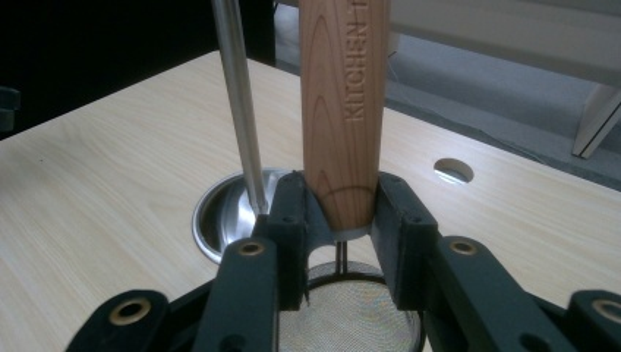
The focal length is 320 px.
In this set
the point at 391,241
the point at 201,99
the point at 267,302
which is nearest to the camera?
the point at 267,302

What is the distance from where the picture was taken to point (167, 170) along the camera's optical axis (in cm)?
41.2

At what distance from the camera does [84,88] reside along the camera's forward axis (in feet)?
3.275

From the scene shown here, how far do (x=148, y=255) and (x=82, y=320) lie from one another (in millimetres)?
73

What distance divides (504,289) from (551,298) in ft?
1.022

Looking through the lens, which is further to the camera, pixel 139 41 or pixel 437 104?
pixel 437 104

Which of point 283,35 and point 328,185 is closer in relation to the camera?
point 328,185

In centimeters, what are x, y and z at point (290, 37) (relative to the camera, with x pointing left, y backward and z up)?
(13.3, -229.3, 100.8)

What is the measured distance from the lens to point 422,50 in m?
2.281

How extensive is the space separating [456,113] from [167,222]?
1.723 metres

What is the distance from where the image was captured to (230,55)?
0.233 meters

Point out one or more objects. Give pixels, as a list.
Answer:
- mesh bowl [352,311]

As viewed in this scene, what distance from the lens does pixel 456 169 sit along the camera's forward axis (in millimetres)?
412

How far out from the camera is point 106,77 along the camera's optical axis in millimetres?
1040

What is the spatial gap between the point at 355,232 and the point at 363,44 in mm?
55

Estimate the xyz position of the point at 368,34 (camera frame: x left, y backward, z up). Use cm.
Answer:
(-1.5, -8.0, 3.6)

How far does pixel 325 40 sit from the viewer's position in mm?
81

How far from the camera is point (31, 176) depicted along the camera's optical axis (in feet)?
1.334
